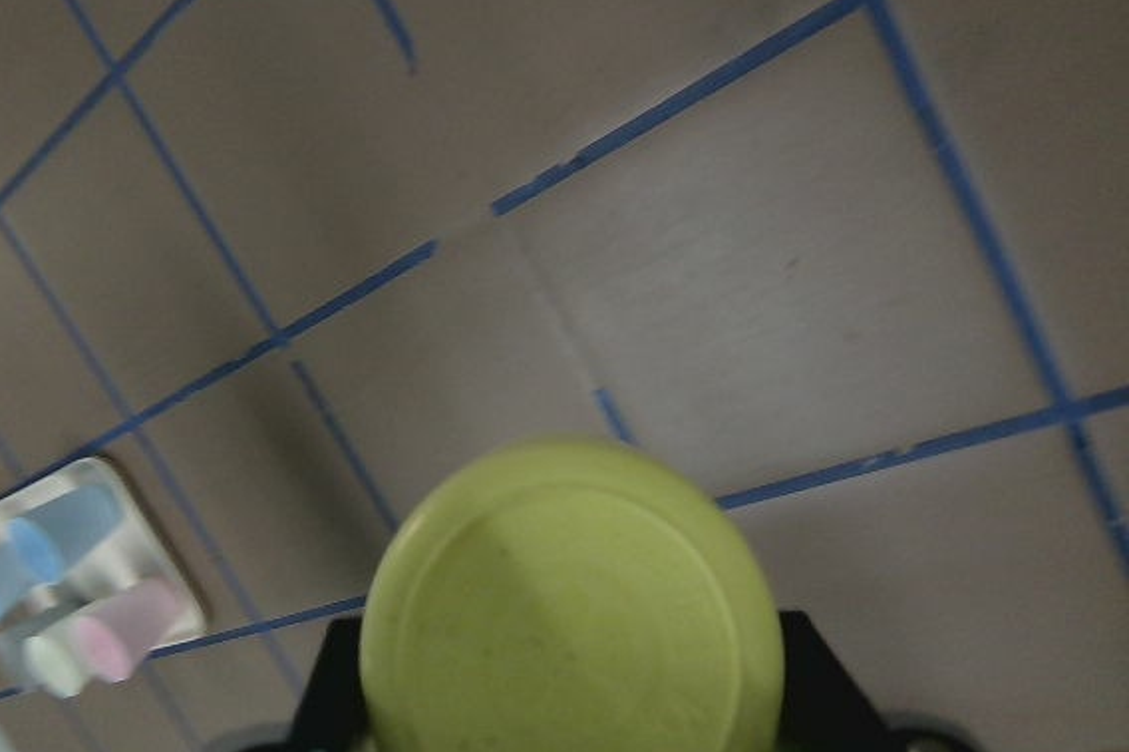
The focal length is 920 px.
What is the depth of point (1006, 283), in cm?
47.1
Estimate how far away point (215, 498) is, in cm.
86.9
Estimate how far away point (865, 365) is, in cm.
52.3
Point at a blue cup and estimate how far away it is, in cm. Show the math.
Position in the image: (52, 536)
Edge pixels: (52, 499), (84, 556)
Size in pixels = √((84 - 52)² + (556 - 499)²) = 65 px
Real size ≈ 6.5 cm
Distance from the camera = focal length × real size / size in pixels = 920 × 6.5 / 65 = 92.0 cm
